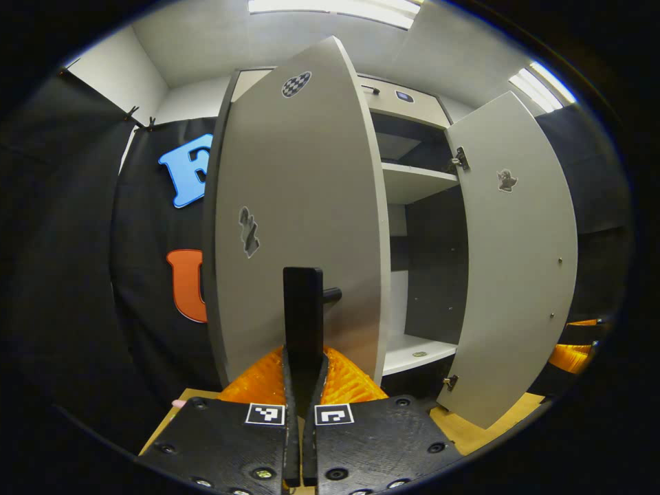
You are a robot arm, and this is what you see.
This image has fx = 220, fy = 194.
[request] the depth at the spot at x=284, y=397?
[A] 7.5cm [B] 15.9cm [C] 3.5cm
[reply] A
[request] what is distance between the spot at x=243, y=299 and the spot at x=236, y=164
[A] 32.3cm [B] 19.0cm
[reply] B
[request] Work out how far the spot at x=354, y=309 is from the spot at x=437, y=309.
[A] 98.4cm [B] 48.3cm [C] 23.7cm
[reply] B
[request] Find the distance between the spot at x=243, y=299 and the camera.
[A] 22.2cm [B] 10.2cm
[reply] A
